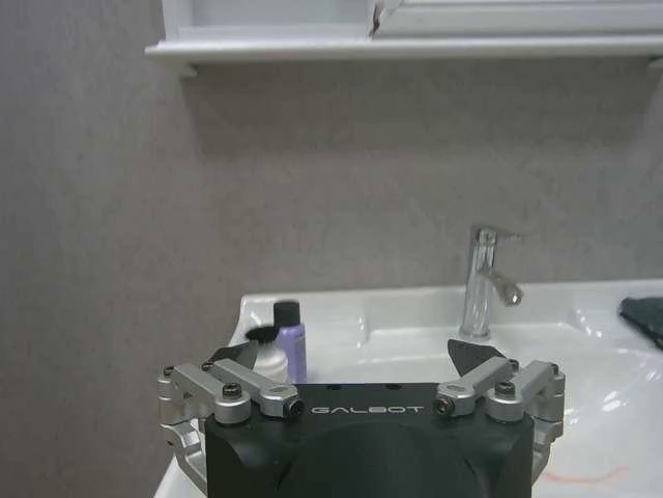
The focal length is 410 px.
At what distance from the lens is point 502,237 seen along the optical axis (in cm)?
60.4

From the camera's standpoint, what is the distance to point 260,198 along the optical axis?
2.202ft

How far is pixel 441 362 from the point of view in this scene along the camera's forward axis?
0.619 m

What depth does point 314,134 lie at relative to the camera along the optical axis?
650 mm

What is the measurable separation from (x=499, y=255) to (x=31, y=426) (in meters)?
0.925

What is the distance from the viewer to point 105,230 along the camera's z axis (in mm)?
675

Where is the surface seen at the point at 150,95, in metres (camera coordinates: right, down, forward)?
(-0.286, -0.247, 0.630)

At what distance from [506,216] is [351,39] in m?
0.384

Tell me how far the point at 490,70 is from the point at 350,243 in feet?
1.151

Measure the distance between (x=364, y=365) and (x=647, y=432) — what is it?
385mm

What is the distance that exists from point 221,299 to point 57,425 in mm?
415

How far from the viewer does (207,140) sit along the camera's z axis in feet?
2.124

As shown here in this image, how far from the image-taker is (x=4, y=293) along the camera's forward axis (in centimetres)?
69.4

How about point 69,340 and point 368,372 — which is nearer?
point 368,372

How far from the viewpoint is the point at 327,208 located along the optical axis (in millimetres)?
678

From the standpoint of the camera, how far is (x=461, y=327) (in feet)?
2.206

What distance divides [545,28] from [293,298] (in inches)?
21.05

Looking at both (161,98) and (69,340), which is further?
(69,340)

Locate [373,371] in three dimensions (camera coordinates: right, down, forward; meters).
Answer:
(0.059, 0.174, 0.598)

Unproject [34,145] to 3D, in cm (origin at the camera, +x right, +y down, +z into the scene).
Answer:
(-47.8, -17.3, 64.1)

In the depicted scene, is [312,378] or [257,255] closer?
[312,378]
